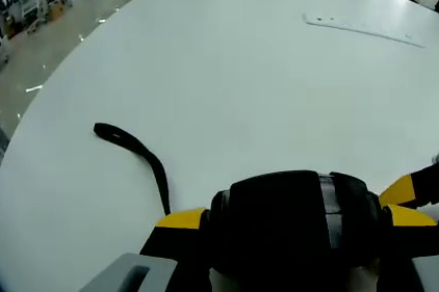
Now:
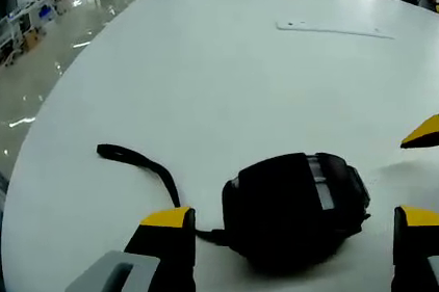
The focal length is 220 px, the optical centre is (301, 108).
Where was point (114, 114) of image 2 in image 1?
[120, 93]
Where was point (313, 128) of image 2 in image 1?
[330, 135]
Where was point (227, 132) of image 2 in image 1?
[234, 127]
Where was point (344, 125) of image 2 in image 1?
[364, 135]
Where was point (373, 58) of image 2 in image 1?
[402, 66]
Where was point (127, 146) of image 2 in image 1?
[125, 128]
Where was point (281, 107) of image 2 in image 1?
[297, 107]
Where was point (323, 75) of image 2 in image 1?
[347, 77]
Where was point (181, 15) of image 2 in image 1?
out of view
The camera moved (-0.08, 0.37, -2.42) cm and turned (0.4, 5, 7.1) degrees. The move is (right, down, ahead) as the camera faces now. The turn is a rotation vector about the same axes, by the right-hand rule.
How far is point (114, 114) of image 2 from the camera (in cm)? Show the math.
In image 1: (120, 93)
Lens distortion: too large to triangulate
Estimated depth: about 20.9 cm
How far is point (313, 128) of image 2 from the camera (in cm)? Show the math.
In image 1: (330, 135)
Lens distortion: small
Corrected for the turn = (330, 135) rotated by (-0.4, -5, -7.1) degrees = (314, 134)
Shift in y = 134 - 128 = 6 px, too small to triangulate
Estimated depth: about 25.0 cm
